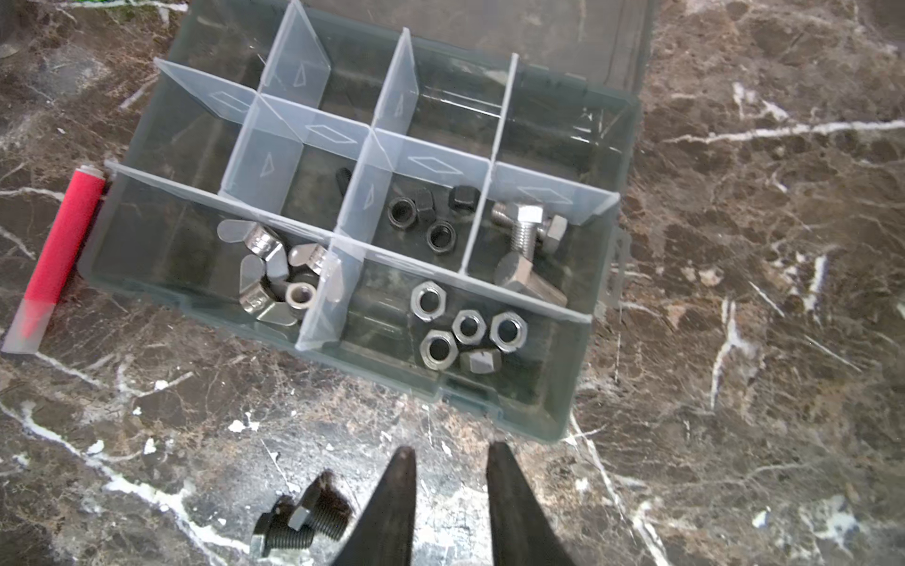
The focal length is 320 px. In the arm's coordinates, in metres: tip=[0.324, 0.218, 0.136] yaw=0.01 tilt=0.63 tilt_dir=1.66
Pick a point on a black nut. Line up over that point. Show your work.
Black nut: at (463, 193)
Spot straight below the gripper: (458, 404)
Gap right in the picture ≈ 0.003 m
Gap up in the picture ≈ 0.122 m
Picture right, in the arm's axes = (cos(yaw), sin(yaw)) = (cos(0.01), sin(0.01)) = (1.000, 0.010)
Picture up, in the arm's axes = (-sin(yaw), cos(yaw)) = (-0.010, 1.000)
Move = gap right · picture right + gap up · picture up = 0.003 · (1.000, 0.010) + 0.122 · (-0.010, 1.000) = (0.002, 0.122) m
Target = tip + move = (0.324, 0.218) + (0.002, 0.122) = (0.326, 0.340) m
Length of the move = √(0.002² + 0.122²) = 0.122 m
Lined up before the move (within 0.02 m)? 0.122 ≥ 0.02, so no
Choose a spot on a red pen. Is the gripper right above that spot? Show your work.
Red pen: at (86, 183)
Spot straight below the gripper: (458, 404)
Gap right in the picture ≈ -0.278 m
Gap up in the picture ≈ 0.140 m
Picture right, in the arm's axes = (cos(yaw), sin(yaw)) = (cos(0.01), sin(0.01)) = (1.000, 0.010)
Picture up, in the arm's axes = (-sin(yaw), cos(yaw)) = (-0.010, 1.000)
Move = gap right · picture right + gap up · picture up = -0.278 · (1.000, 0.010) + 0.140 · (-0.010, 1.000) = (-0.279, 0.137) m
Target = tip + move = (0.324, 0.218) + (-0.279, 0.137) = (0.045, 0.355) m
Length of the move = √((-0.279)² + 0.137²) = 0.311 m
Lined up (within 0.02 m)? 0.311 ≥ 0.02, so no
